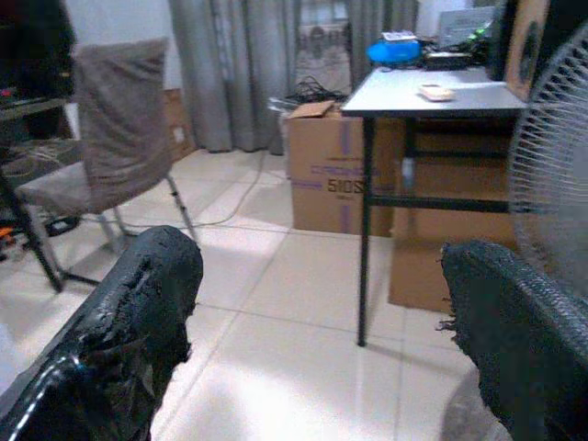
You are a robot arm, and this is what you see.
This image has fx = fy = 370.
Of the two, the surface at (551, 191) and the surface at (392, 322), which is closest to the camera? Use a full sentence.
Looking at the surface at (551, 191) and the surface at (392, 322), what sits nearer the lens is the surface at (551, 191).

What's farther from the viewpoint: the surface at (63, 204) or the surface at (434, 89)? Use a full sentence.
When the surface at (63, 204) and the surface at (434, 89) are compared by camera distance, the farther is the surface at (63, 204).

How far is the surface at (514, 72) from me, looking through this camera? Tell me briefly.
The surface at (514, 72) is at a depth of 0.779 m.

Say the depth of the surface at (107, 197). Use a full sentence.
From the lens, the surface at (107, 197) is about 1.205 m away.

